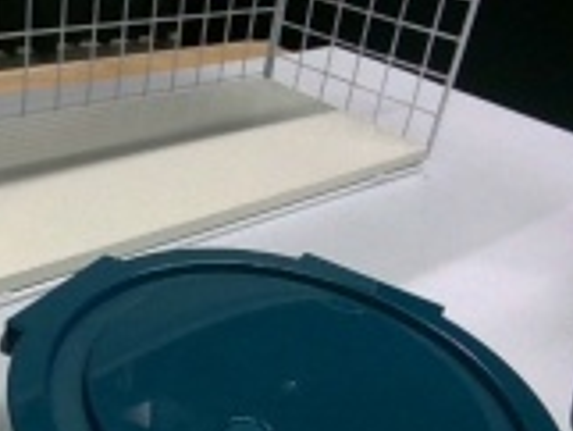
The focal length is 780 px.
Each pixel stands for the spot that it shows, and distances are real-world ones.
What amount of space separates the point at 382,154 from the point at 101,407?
382mm

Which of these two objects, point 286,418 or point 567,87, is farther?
point 567,87

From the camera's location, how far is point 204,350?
215 millimetres

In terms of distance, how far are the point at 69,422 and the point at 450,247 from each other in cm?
32.4

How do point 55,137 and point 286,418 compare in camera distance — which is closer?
point 286,418

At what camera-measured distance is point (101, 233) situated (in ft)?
1.215

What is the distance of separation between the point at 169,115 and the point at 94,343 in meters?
0.336

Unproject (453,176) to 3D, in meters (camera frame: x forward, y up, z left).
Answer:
(0.570, 0.026, -0.111)

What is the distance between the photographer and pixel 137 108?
527mm

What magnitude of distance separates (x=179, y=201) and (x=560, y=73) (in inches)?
20.37

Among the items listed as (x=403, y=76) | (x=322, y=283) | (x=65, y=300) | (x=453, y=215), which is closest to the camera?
(x=65, y=300)

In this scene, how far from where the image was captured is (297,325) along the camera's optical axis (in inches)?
9.32

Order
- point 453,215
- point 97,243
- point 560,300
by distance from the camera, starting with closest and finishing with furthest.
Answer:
1. point 97,243
2. point 560,300
3. point 453,215

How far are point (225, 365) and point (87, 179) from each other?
235mm

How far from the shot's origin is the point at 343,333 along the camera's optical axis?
0.238 meters

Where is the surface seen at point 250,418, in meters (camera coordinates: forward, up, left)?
(0.195, -0.051, 0.009)

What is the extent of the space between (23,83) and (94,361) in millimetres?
386

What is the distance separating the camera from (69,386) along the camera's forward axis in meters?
0.192

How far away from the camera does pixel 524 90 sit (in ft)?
2.747

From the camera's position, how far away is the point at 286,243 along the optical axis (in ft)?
1.413

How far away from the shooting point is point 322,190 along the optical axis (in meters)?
0.487

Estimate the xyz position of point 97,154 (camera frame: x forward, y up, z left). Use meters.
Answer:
(0.448, 0.036, 0.111)
